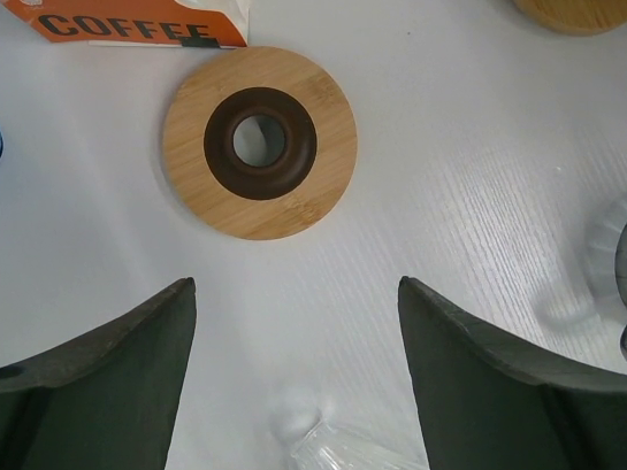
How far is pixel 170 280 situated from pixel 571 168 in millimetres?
268

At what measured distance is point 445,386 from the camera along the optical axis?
10.5 centimetres

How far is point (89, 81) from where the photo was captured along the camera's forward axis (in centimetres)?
27.9

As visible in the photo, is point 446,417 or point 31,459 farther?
point 446,417

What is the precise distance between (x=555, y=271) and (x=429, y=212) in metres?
0.092

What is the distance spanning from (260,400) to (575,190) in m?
0.245

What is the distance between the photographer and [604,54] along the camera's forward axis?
0.955ft

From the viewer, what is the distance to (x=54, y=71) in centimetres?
27.8

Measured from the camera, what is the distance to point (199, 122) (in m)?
0.274

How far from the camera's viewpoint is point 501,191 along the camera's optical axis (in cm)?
29.1

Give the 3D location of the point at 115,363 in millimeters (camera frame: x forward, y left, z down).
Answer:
(85, 38, 25)

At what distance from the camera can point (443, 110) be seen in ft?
0.945

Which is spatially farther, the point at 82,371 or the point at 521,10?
the point at 521,10

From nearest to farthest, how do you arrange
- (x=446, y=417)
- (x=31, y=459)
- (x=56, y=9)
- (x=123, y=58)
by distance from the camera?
(x=31, y=459), (x=446, y=417), (x=56, y=9), (x=123, y=58)

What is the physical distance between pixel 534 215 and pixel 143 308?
0.854ft

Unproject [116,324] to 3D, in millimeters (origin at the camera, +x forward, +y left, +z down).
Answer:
(102, 45, 21)

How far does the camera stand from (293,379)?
0.290 metres

